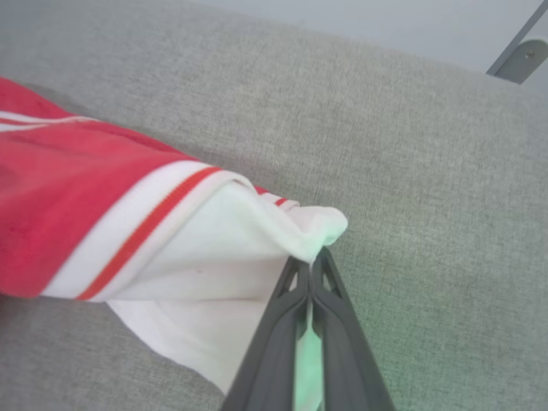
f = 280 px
please estimate depth for pixel (526,353)
(a) 305 mm
(b) 656 mm
(c) 141 mm
(d) 66 mm
Answer: (c)
please estimate depth for pixel (480,293)
(a) 322 mm
(b) 68 mm
(c) 148 mm
(d) 31 mm
Answer: (c)
please estimate depth for pixel (354,269)
(a) 73 mm
(b) 154 mm
Answer: (b)
please estimate depth for pixel (479,252)
(a) 236 mm
(b) 94 mm
(c) 149 mm
Answer: (c)
please estimate depth for pixel (274,181)
(a) 83 mm
(b) 117 mm
(c) 164 mm
(d) 230 mm
Answer: (c)
